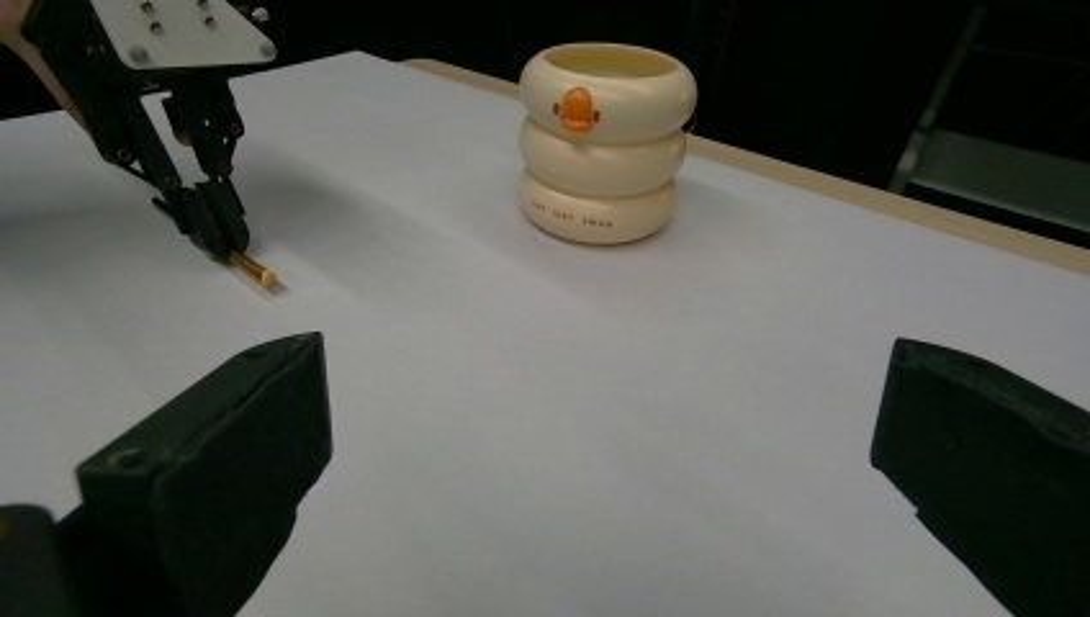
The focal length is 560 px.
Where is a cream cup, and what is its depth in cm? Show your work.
Position in the image: (607, 93)
Edges: (520, 93), (695, 93)
Apparent span = 695 - 520 = 175 px
True span: about 9.7 cm
Distance from the camera = focal length * true span / apparent span = 560 * 9.7 / 175 = 31.0 cm
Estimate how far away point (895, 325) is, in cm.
29.1
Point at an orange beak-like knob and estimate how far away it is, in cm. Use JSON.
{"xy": [577, 111], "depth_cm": 29.1}
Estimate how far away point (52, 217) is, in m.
0.36
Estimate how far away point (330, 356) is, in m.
0.26
